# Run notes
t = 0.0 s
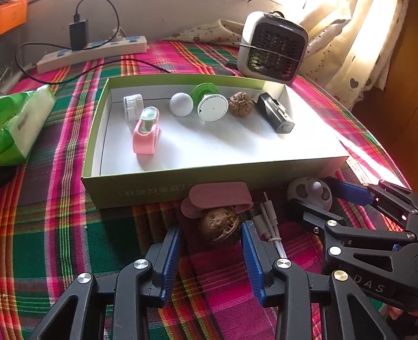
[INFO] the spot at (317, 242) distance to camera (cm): 14
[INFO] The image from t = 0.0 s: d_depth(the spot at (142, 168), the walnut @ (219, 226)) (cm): 4
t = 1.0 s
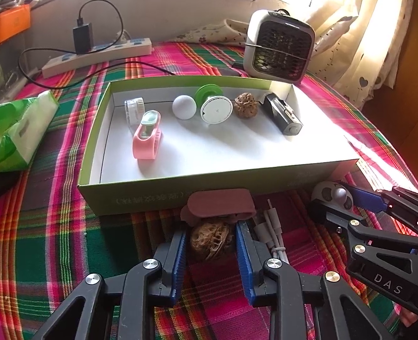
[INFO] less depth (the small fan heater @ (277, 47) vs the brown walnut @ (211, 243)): brown walnut
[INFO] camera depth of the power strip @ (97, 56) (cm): 30
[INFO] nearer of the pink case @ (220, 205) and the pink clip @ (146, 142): pink case
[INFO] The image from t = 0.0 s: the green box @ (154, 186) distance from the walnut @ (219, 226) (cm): 5
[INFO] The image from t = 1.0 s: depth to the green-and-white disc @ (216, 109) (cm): 19
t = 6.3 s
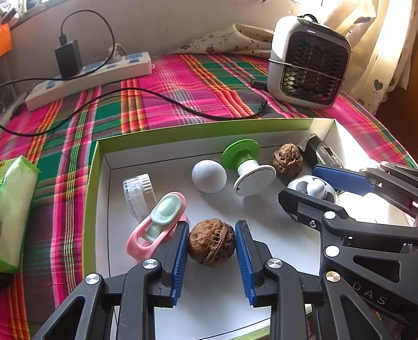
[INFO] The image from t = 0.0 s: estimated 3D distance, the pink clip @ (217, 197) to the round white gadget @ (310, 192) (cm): 8
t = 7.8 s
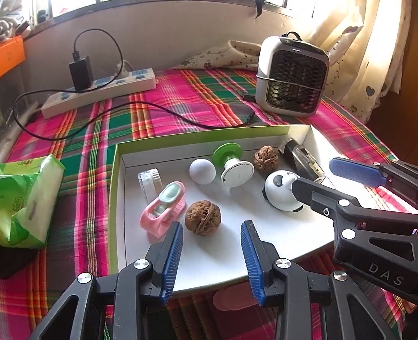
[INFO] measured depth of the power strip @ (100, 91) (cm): 31
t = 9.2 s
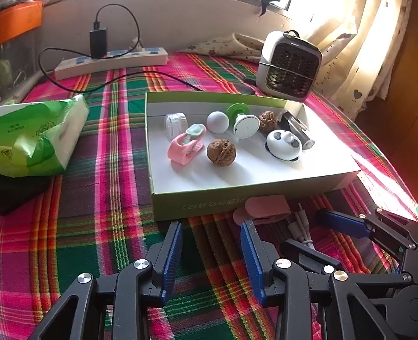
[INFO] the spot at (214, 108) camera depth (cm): 25
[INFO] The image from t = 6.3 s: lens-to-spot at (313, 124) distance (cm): 18
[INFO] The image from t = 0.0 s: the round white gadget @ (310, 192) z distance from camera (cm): 15
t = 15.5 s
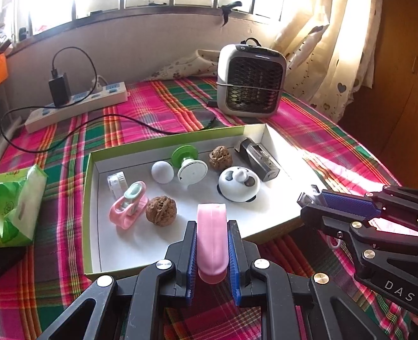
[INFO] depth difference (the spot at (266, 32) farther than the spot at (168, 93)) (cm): 14
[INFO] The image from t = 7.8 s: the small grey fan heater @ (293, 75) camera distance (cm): 26
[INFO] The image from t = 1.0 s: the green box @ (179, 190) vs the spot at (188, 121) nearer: green box @ (179, 190)
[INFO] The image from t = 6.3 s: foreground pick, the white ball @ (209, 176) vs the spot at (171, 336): spot at (171, 336)
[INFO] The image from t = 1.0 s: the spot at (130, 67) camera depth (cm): 29
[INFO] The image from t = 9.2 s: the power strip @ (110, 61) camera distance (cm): 32
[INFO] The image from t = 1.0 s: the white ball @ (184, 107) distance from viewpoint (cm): 19
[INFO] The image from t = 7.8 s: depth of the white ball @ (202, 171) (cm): 18
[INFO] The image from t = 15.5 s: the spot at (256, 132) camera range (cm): 27
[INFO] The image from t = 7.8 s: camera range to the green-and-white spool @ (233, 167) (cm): 17
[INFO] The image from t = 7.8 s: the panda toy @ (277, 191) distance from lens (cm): 18
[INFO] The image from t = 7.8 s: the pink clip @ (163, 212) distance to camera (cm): 15
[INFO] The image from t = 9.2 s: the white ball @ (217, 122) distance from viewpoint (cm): 22
